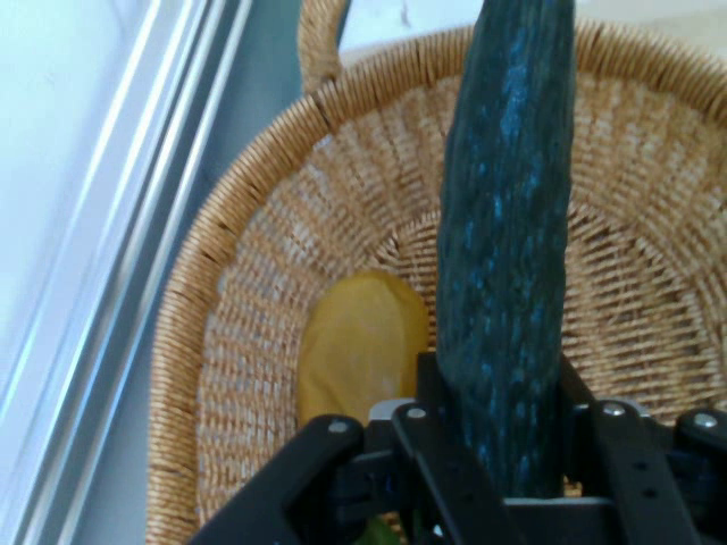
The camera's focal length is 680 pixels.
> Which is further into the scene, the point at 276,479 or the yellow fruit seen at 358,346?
the yellow fruit seen at 358,346
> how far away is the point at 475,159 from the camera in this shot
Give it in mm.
151 millimetres
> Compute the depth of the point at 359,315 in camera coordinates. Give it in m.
0.272 metres
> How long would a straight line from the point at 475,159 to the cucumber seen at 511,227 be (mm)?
17 millimetres
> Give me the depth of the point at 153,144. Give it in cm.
47.5 centimetres
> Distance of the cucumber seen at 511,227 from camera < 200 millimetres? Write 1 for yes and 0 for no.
1
